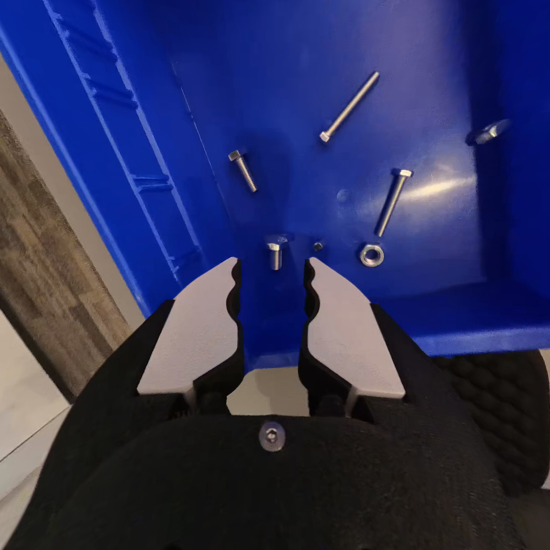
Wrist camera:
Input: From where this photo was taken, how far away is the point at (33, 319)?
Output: Approx. 172.7 cm
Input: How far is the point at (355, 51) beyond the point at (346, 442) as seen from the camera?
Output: Approx. 8.7 cm
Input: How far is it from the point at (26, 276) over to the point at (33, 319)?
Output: Approx. 39.7 cm
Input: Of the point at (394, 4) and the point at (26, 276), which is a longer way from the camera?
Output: The point at (26, 276)
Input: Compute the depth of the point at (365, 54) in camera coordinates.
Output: Approx. 13.5 cm
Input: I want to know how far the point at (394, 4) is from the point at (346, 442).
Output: Approx. 20.3 cm
